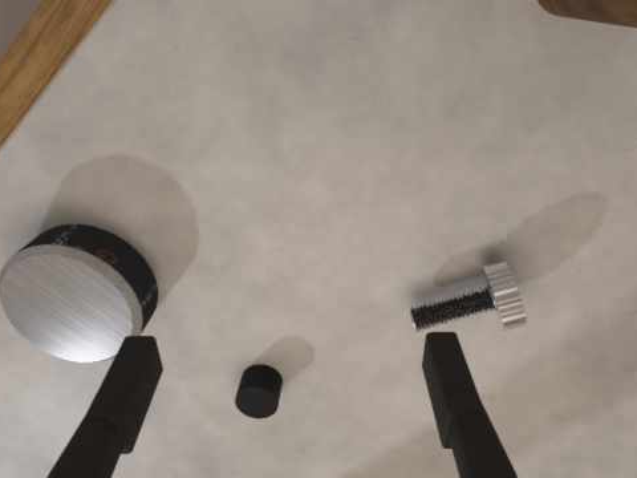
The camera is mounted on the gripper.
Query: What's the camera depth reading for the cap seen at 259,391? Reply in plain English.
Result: The camera is 318 mm from the cap seen at 259,391.
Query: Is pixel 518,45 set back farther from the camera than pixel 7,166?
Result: No
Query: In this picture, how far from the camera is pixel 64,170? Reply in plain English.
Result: Roughly 277 mm from the viewpoint.
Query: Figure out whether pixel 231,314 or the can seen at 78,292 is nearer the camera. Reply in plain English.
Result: That's the can seen at 78,292.
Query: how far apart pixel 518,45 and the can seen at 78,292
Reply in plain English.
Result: Roughly 268 mm.
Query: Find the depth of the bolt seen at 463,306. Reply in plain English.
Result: That's 274 mm.
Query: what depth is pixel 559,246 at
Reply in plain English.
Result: It's about 277 mm away.
